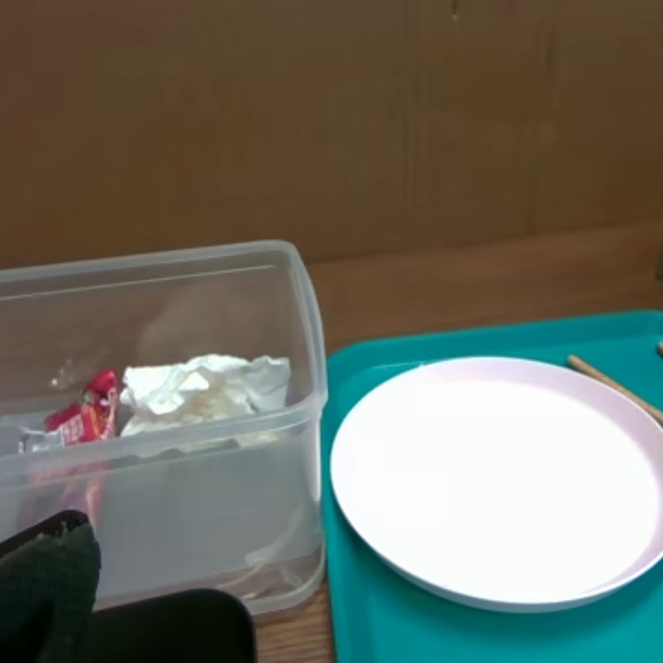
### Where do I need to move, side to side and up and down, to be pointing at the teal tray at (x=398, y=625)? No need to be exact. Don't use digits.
right one centimetre, down sixteen centimetres

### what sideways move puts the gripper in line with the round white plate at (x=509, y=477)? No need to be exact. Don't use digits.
right seven centimetres

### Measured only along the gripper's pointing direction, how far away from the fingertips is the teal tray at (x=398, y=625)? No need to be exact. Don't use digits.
eleven centimetres

